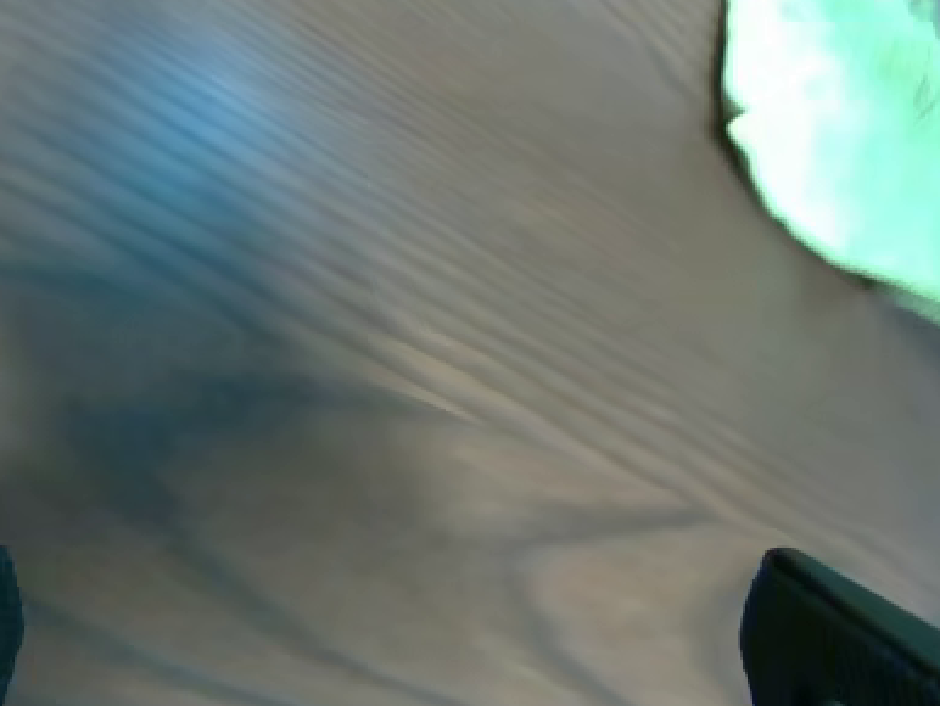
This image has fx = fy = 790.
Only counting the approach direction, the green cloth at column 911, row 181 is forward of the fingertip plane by 29.3 cm.
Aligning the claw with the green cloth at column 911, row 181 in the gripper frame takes 25.8 cm right and 3.9 cm down.
